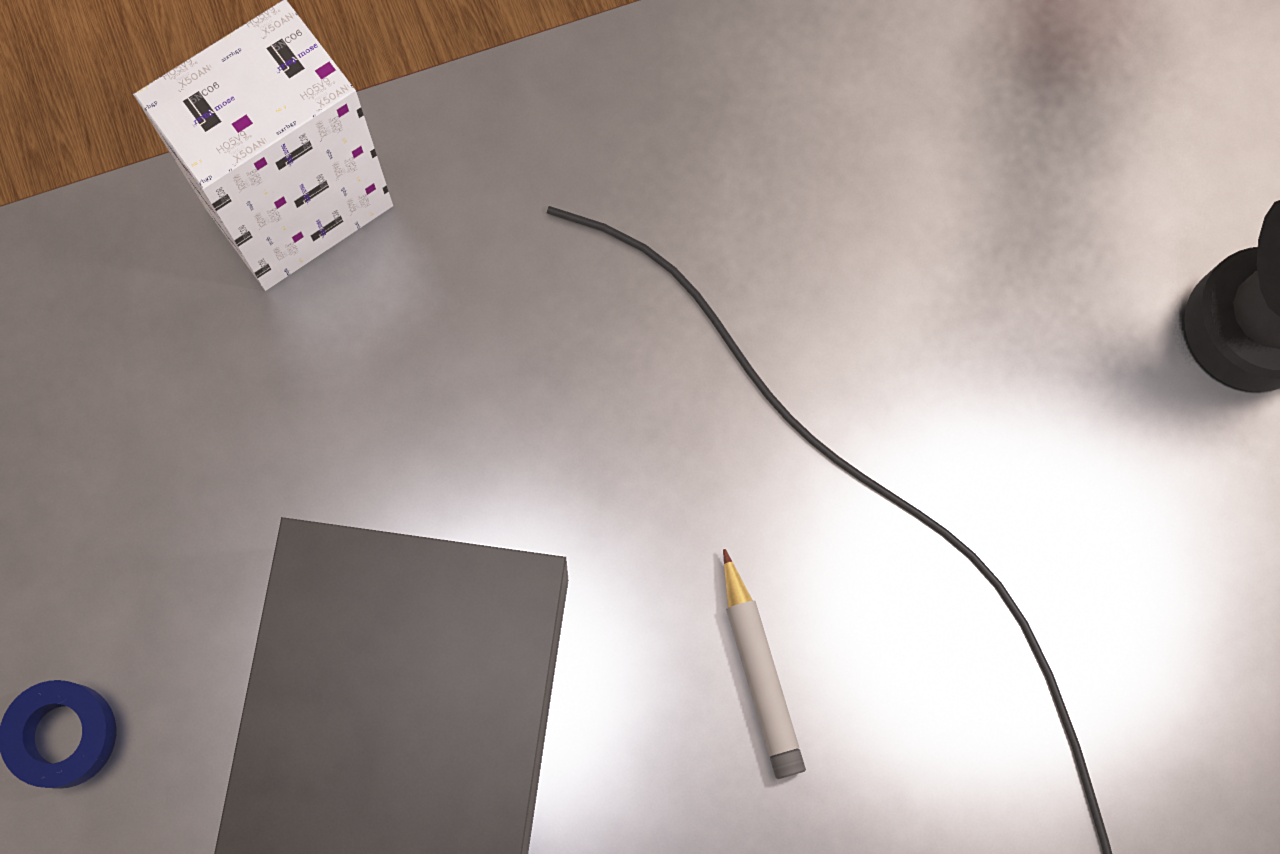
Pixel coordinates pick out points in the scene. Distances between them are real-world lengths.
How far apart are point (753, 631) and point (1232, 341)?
327 mm

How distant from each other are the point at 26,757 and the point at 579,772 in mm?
299

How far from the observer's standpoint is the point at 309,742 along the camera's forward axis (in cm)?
76.8

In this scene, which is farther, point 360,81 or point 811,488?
point 360,81

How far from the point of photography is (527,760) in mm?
768

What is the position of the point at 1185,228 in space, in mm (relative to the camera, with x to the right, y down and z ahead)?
(337, -123, 941)

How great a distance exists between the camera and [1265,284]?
827 millimetres

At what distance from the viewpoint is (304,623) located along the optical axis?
0.782 m

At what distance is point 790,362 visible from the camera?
2.992 ft

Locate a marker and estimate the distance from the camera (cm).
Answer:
(761, 676), 84.7 cm

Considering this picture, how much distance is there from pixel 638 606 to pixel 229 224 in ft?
1.015

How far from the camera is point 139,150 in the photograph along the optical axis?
5.952ft

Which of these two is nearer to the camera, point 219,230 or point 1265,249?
point 1265,249

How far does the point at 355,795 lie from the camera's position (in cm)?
76.2

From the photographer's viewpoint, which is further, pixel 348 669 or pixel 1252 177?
pixel 1252 177

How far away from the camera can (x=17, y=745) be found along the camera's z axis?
82.5 centimetres

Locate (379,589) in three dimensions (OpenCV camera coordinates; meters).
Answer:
(-0.135, 0.084, 0.788)

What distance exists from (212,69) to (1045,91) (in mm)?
509
